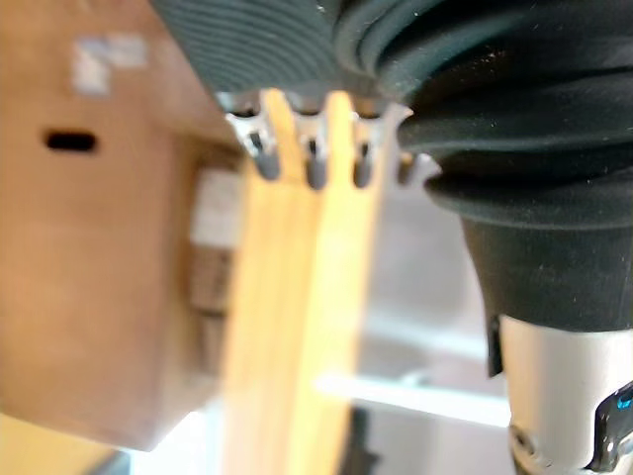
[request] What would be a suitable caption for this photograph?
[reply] A black and silver robotic hand appears in front of a blurred scene with a brown box and a pale yellow surface.
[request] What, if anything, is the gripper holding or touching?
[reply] Nothing that can be seen.
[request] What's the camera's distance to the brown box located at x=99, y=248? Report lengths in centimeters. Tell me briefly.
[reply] Maybe 37.4 cm.
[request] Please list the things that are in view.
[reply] In view are a black and silver robotic hand with a ribbed black sleeve, a brown box with a dark slot, a pale yellow wood-like surface, and a blurred grey area with a bright strip of light.
